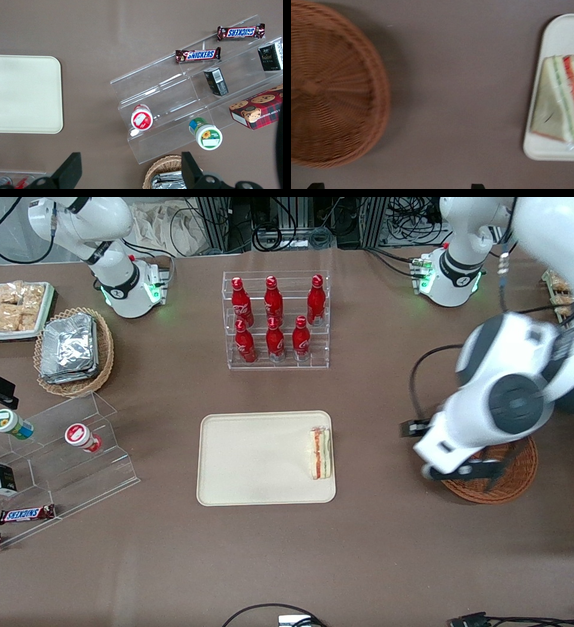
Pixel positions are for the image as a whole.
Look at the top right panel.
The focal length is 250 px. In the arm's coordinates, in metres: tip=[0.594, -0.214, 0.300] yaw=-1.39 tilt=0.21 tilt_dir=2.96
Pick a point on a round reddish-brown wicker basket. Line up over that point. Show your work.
Round reddish-brown wicker basket: at (302, 82)
Spot straight below the gripper: (422, 78)
Error right in the picture ≈ -0.218 m
Error up in the picture ≈ -0.006 m
Picture right, in the arm's axes = (cos(yaw), sin(yaw)) = (cos(-1.39), sin(-1.39)) = (0.180, -0.984)
Picture up, in the arm's axes = (-sin(yaw), cos(yaw)) = (0.984, 0.180)
Move = error right × picture right + error up × picture up = -0.218 × (0.180, -0.984) + (-0.006) × (0.984, 0.180) = (-0.045, 0.213) m
Target = tip + move = (0.594, -0.214) + (-0.045, 0.213) = (0.549, -0.001) m
Distance to move = √((-0.045)² + 0.213²) = 0.218 m
Already lined up (within 0.02 m)? 0.218 ≥ 0.02, so no
